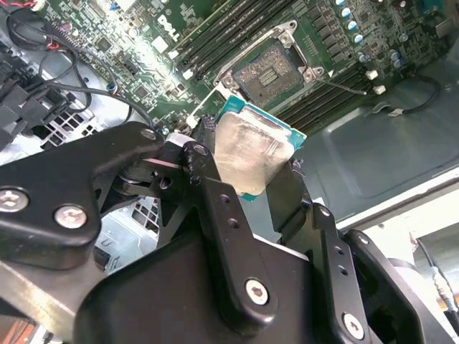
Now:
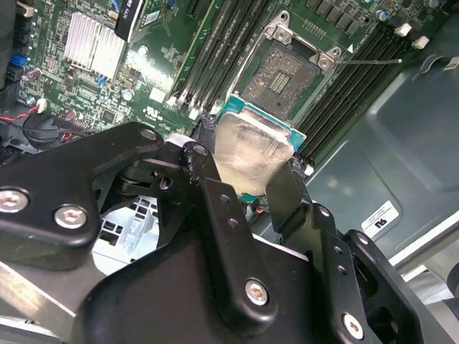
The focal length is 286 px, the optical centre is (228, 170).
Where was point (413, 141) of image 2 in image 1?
[351, 159]
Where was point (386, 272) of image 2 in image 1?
on the gripper
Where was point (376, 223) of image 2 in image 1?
hidden
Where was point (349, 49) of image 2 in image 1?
[329, 73]
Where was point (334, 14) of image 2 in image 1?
[329, 41]
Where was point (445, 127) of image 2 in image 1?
[376, 155]
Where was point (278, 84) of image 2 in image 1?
[266, 78]
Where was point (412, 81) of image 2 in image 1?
[363, 117]
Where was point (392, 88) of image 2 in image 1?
[348, 117]
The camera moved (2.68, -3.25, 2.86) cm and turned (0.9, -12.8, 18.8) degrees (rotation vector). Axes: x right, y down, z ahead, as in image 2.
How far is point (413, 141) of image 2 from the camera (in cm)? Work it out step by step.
Same point in image 1: (351, 159)
Lens distortion: small
With the camera's turn undone = (351, 159) rotated by (-0.9, 12.8, -18.8) degrees = (423, 107)
Shift in y = 107 - 141 = -34 px
Pixels from centre = 107 - 170 = -63 px
Depth = (focal length · move down - pixels from centre · move ahead) / shift = (286 · (-3.25) - (-63) · 2.86) / (-34) = (-929.5 - (-180.18)) / (-34) = -749.32 / (-34) = 22.0 cm
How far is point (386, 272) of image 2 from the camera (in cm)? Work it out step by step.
Same point in image 1: it moves with the camera, so can't triangulate
Estimated depth ≈ 9.8 cm
